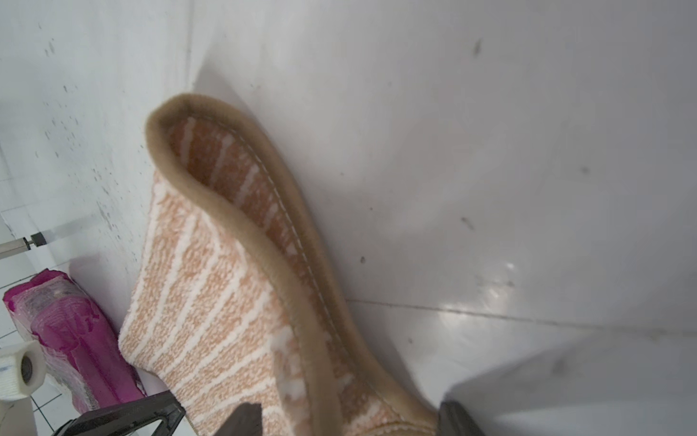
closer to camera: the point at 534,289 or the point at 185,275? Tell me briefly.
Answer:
Closer: the point at 534,289
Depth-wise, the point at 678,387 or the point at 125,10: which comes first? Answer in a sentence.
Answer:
The point at 678,387 is closer.
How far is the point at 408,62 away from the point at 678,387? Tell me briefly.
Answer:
Around 76 mm, point to point.
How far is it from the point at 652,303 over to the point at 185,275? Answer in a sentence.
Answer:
It comes to 141 mm.
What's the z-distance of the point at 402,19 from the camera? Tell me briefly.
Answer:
Somewhere near 64 mm.
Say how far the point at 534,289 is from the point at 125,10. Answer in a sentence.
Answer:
The distance is about 151 mm.
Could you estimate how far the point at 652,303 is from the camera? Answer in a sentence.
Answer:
Its depth is about 55 mm.
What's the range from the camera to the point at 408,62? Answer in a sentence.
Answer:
It's about 66 mm away.
